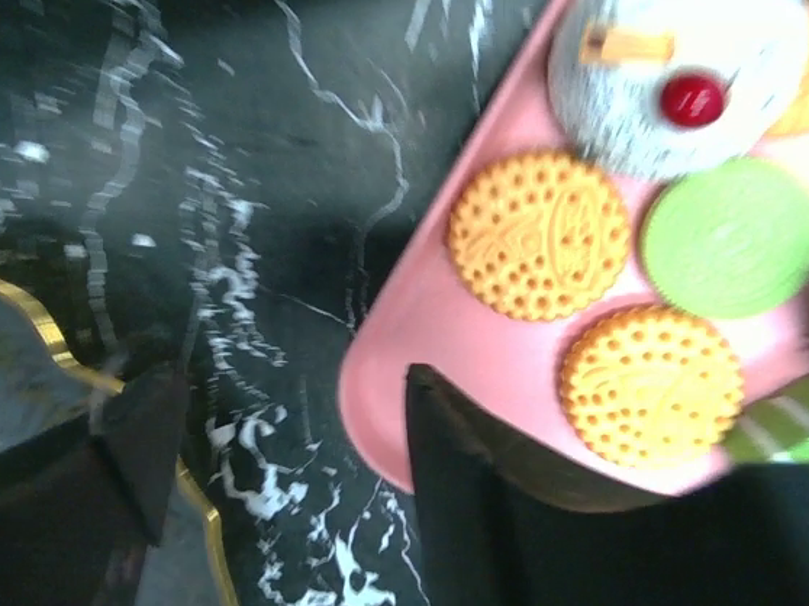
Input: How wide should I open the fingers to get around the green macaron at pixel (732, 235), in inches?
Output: It measures about 1.8 in.
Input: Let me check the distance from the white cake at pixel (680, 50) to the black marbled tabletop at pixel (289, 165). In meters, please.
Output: Just about 0.108 m.
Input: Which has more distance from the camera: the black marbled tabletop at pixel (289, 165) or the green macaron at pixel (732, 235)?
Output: The black marbled tabletop.
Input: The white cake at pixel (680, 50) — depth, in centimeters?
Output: 13.1 cm or so.
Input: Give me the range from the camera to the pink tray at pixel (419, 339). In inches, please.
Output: It's roughly 7.7 in from the lens.
